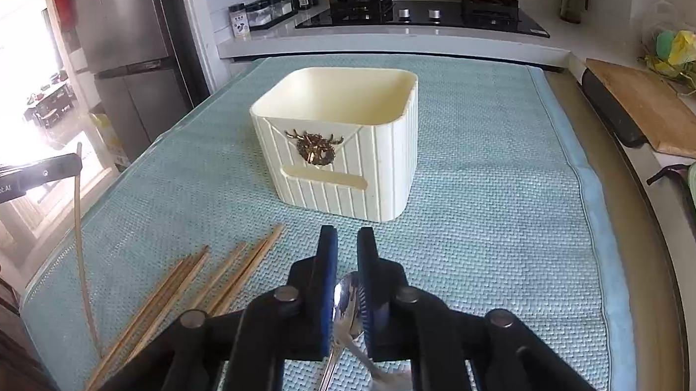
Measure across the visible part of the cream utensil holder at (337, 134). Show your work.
True size ≈ 17.7 cm
Opposite edges: (331, 213), (335, 67)
Size in pixels = √((335 - 331)² + (213 - 67)²) = 146 px
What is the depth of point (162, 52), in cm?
90.7
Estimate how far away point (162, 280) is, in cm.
28.1
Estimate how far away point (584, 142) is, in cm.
38.2
